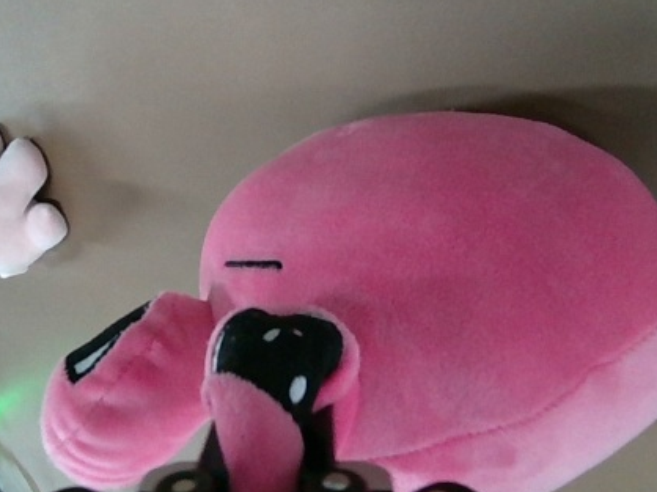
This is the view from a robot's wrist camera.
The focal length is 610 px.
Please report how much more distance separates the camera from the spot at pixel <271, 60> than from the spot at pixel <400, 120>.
3.2 inches farther.
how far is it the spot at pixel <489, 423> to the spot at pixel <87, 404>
approx 4.7 inches
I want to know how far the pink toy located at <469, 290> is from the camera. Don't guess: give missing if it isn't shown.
Approximately 7.1 inches.
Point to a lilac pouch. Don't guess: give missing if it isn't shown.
missing
